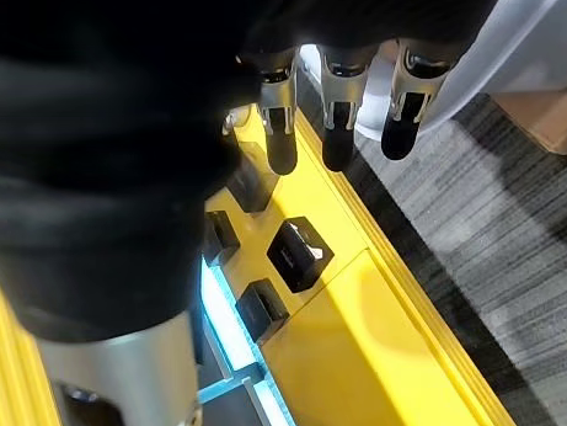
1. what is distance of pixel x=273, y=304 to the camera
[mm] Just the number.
742
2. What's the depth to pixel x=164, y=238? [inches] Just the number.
3.0
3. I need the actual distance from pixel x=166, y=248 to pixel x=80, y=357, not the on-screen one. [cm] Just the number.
3.4
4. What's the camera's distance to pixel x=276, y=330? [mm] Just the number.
759
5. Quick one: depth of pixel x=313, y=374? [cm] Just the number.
67.6
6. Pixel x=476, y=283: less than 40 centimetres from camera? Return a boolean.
false
